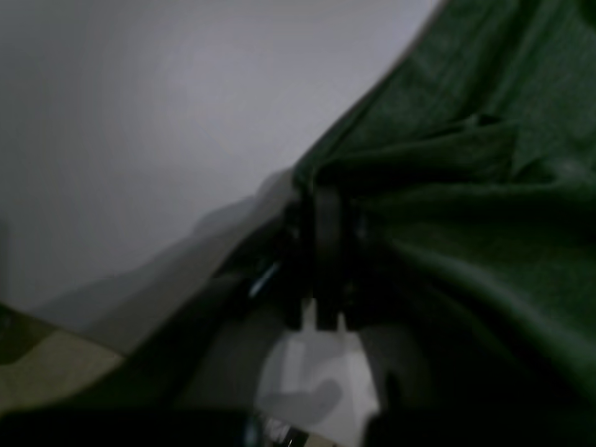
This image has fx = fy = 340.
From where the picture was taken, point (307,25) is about 11.6 centimeters away.
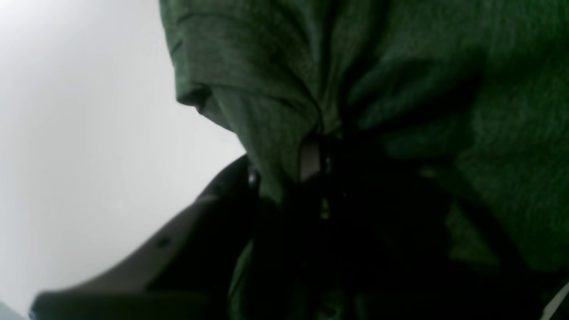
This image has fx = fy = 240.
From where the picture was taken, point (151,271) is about 5.3 centimeters away.
